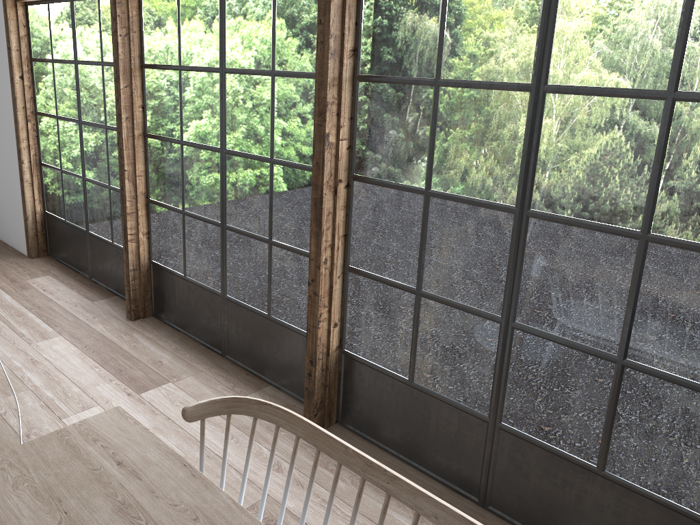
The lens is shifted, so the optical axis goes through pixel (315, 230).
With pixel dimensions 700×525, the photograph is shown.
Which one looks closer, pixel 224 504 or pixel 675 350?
pixel 224 504

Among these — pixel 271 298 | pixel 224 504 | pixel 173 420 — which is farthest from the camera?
pixel 271 298

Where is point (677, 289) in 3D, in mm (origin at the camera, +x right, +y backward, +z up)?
(1113, -1856, -182)

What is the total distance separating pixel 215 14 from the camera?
3203mm

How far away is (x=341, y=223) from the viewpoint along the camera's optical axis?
276 cm

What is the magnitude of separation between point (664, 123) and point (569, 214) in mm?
406

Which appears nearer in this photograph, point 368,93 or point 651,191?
point 651,191

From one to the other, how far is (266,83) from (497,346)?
65.6 inches

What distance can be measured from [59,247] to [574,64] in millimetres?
4525

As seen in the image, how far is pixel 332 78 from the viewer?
2.54 meters

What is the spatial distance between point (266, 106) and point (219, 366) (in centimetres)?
157

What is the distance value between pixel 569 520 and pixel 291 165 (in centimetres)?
190

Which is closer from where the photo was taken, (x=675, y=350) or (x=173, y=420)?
(x=675, y=350)

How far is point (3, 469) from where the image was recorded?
152 centimetres

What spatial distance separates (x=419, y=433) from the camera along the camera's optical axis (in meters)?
2.69

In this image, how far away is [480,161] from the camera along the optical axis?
7.39ft

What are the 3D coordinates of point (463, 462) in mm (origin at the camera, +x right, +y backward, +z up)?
(627, -2546, -979)

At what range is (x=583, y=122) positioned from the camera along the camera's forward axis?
6.46 ft

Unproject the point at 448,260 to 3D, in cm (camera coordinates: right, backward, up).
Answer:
(54, -243, -12)

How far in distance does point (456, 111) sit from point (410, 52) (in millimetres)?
318

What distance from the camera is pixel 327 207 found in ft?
8.83

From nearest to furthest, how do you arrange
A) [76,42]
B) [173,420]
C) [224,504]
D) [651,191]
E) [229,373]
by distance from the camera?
[224,504], [651,191], [173,420], [229,373], [76,42]

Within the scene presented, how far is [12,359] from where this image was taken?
3.59 metres
